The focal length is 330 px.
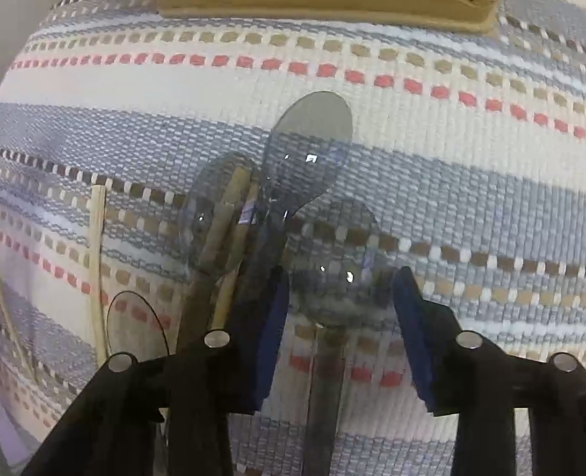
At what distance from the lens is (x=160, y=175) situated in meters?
0.14

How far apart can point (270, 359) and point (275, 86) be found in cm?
11.1

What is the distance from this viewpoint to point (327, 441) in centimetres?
12.9

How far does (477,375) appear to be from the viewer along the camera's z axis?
63 millimetres

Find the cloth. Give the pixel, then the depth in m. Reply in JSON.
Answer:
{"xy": [505, 193], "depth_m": 0.118}

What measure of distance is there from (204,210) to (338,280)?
0.209ft

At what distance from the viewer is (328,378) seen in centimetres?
12.9

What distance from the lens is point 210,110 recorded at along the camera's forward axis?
0.461ft

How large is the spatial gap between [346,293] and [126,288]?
0.10 m

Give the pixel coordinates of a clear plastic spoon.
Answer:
(328, 322)

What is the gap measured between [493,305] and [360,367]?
6.2 centimetres

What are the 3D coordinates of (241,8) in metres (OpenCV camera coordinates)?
(-0.030, -0.112, 0.135)

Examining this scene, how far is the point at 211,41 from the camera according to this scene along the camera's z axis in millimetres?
142

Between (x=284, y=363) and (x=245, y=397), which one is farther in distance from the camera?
(x=284, y=363)

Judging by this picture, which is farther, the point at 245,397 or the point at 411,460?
the point at 411,460

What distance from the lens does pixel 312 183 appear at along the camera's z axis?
132mm

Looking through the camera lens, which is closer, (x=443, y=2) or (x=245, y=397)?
(x=245, y=397)

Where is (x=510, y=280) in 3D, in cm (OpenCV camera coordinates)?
(9.1, 2.1, 11.8)

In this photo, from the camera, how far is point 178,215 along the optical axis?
0.465 ft
